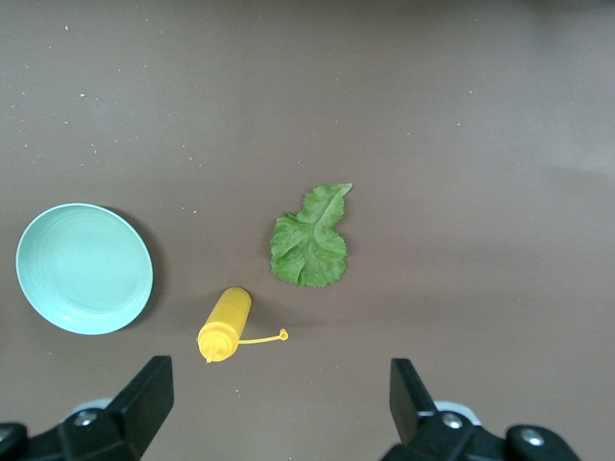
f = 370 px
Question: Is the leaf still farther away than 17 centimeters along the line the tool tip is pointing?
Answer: yes

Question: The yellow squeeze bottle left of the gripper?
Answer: yes

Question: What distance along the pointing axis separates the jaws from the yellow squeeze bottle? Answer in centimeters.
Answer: 25.3 centimeters

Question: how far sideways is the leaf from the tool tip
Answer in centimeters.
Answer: right by 1.3 centimeters

